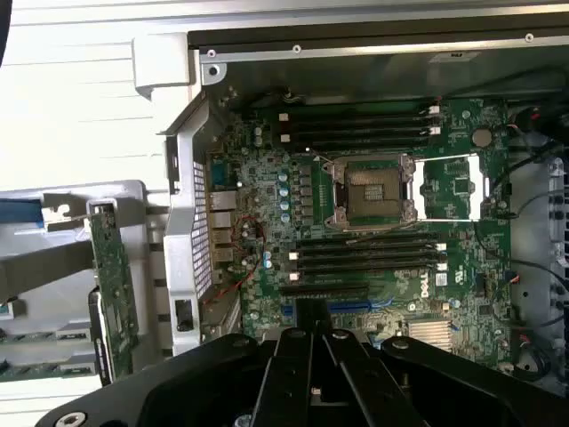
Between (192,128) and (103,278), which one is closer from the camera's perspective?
(192,128)

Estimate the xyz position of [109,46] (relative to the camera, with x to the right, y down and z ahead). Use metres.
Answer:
(-0.182, -0.179, 0.363)

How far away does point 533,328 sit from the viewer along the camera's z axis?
1.201ft

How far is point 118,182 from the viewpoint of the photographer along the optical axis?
1.219ft

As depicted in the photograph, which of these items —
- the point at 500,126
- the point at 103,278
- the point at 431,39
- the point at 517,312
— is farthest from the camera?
the point at 517,312

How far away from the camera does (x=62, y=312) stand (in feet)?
1.228

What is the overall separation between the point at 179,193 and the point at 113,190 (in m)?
0.188

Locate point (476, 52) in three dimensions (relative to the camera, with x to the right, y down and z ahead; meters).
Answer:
(0.135, -0.115, 0.242)

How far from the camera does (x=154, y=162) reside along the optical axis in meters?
0.375

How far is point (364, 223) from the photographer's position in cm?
35.7

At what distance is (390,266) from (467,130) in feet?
0.521

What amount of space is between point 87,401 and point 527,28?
277 mm

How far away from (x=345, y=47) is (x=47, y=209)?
12.14 inches

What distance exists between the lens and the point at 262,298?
0.364 m

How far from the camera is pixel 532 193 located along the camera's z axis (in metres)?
0.371

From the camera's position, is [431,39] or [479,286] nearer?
[431,39]

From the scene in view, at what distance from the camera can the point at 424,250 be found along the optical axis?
0.356 metres

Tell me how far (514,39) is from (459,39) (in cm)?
3.4

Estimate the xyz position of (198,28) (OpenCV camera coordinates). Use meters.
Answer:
(-0.089, -0.198, 0.362)

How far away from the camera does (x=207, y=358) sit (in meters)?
0.095

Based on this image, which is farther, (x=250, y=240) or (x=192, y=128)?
(x=250, y=240)

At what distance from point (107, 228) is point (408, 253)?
0.292 meters

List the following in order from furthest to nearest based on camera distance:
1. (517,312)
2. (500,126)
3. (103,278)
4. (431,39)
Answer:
(517,312) > (500,126) > (103,278) > (431,39)
